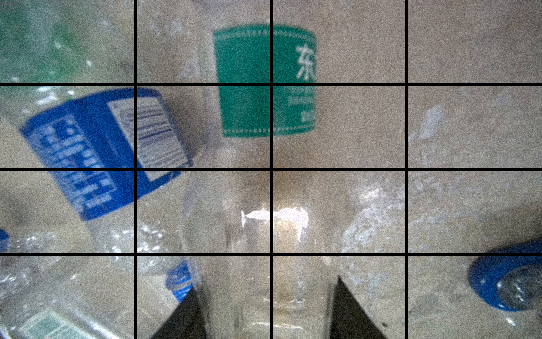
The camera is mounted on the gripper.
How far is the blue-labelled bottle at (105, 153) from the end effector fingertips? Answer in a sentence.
The distance separating the blue-labelled bottle at (105, 153) from the fingertips is 86 millimeters.
